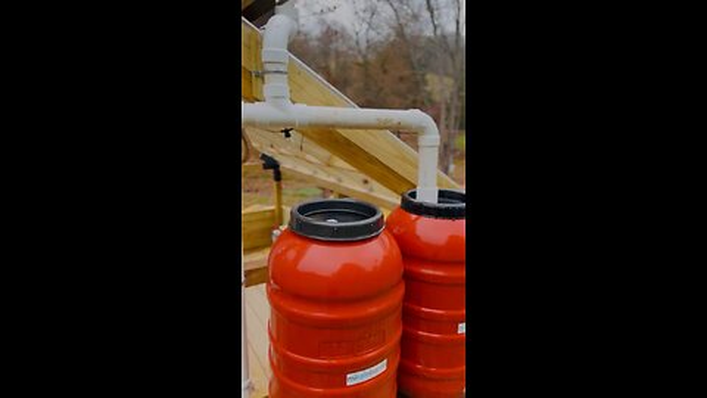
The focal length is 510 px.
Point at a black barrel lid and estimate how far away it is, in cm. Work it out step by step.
Pixel: (336, 220)
Edge pixels: (290, 218), (383, 221)
Apparent size = sqrt((383 - 290)^2 + (221 - 218)^2) = 93 px
Real size ≈ 37.3 cm
Depth = focal length * real size / apparent size = 510 * 37.3 / 93 = 204.5 cm
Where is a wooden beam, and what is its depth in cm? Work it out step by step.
Pixel: (342, 142)
Edge pixels: (242, 43), (458, 187)
Apparent size = sqrt((458 - 242)^2 + (187 - 43)^2) = 260 px
Real size ≈ 154.3 cm
Depth = focal length * real size / apparent size = 510 * 154.3 / 260 = 302.7 cm
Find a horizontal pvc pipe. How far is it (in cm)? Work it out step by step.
Pixel: (354, 123)
Edge pixels: (242, 102), (438, 152)
Apparent size = sqrt((438 - 242)^2 + (152 - 102)^2) = 202 px
Real size ≈ 91.2 cm
Depth = focal length * real size / apparent size = 510 * 91.2 / 202 = 230.3 cm
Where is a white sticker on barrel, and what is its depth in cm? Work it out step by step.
Pixel: (366, 375)
Edge pixels: (346, 382), (386, 364)
Apparent size = sqrt((386 - 346)^2 + (382 - 364)^2) = 44 px
Real size ≈ 17.8 cm
Depth = focal length * real size / apparent size = 510 * 17.8 / 44 = 206.3 cm
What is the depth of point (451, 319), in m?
2.322
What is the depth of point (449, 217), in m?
2.232
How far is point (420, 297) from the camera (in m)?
2.335
